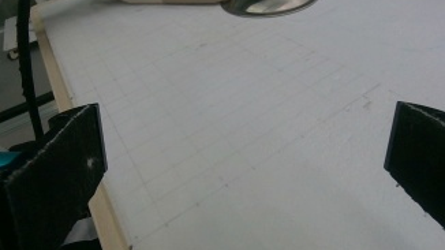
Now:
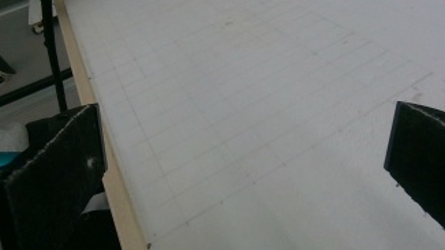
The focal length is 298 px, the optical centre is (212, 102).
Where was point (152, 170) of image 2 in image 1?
[132, 179]
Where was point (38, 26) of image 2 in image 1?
[14, 52]
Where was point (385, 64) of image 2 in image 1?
[341, 78]
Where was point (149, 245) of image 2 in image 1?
[131, 246]
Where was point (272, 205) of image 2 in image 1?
[243, 204]
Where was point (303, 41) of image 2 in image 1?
[270, 60]
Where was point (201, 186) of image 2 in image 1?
[178, 191]
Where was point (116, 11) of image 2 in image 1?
[96, 35]
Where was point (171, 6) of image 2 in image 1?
[149, 30]
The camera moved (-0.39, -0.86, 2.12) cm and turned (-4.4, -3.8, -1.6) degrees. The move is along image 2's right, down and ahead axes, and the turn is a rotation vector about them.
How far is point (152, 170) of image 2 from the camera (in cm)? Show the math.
In image 1: (132, 179)
Lens distortion: small
Corrected for the turn = (132, 179) rotated by (4.4, 3.8, 1.6) degrees = (152, 152)
Shift in y = 152 - 170 = -18 px
Pixels from centre = 152 - 102 = 50 px
Depth = (focal length · move down - pixels from centre · move ahead) / shift = (298 · (-0.86) - 50 · 2.12) / (-18) = (-256.28 - 106) / (-18) = -362.28 / (-18) = 20.1 cm
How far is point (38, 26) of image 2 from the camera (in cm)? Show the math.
In image 1: (14, 52)
Lens distortion: small
Corrected for the turn = (14, 52) rotated by (4.4, 3.8, 1.6) degrees = (40, 25)
Shift in x = 40 - 38 = 2 px, too small to triangulate
Estimated depth ≈ 205.0 cm
